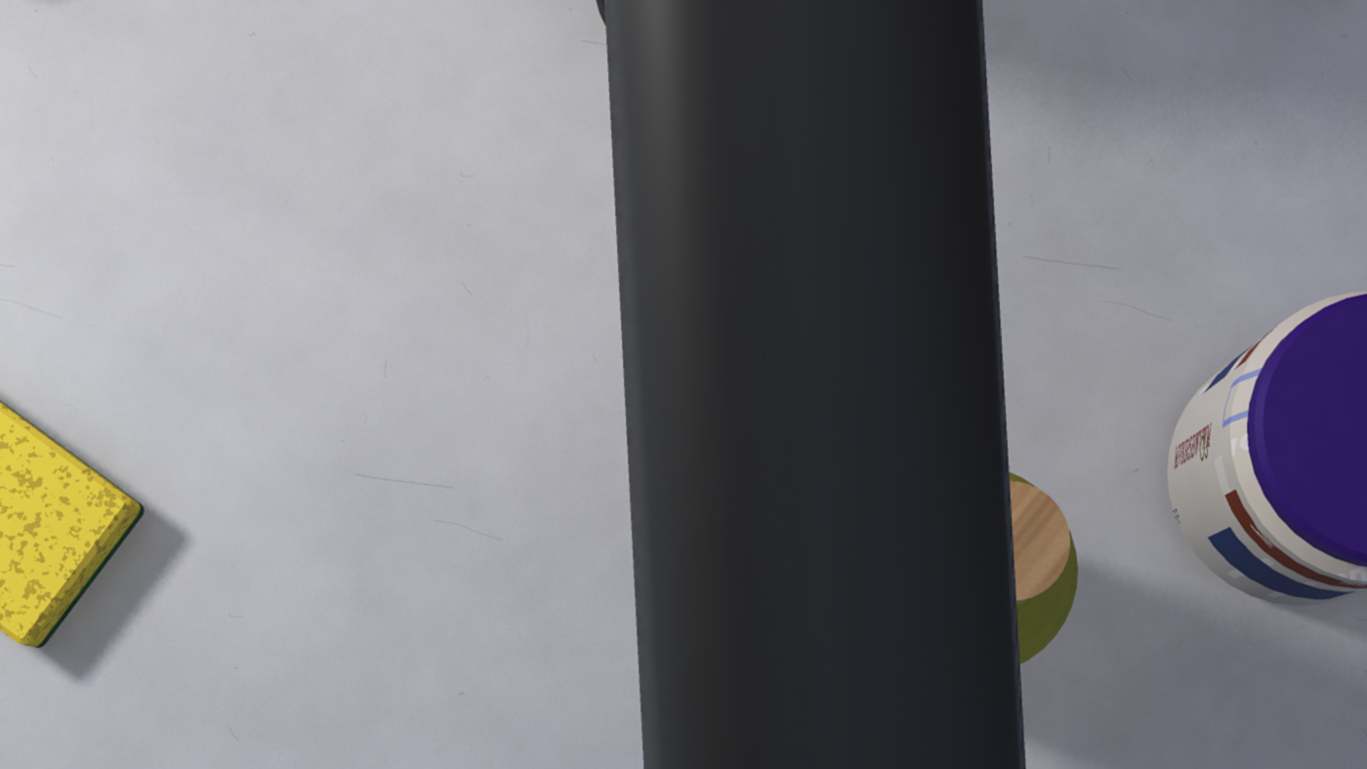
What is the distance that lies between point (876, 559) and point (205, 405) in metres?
0.65

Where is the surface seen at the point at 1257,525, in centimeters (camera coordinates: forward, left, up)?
(79.9, -17.0, -4.2)

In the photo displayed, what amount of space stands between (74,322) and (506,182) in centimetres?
15.4

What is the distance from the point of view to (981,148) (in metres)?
0.30

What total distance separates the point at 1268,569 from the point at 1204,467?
1.45 inches

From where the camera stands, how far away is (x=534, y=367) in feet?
3.00

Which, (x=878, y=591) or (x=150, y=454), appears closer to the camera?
(x=878, y=591)

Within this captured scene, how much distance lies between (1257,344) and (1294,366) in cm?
3.3

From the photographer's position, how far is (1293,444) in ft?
2.54

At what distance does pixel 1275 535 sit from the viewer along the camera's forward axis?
31.15 inches

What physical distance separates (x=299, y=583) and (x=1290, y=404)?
1.098ft

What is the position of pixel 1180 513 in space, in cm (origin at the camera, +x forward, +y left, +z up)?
(88.9, -16.4, -4.3)

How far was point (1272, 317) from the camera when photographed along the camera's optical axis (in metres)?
0.92

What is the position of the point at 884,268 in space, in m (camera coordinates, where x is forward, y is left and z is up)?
(0.290, -0.022, 0.012)

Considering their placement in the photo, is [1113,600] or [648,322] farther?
[1113,600]

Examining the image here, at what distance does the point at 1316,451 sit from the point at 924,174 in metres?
0.51

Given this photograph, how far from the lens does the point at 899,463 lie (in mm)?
289

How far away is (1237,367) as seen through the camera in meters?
0.82

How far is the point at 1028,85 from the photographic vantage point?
3.044 ft

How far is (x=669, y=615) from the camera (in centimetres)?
29.7

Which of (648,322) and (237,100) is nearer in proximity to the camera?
(648,322)
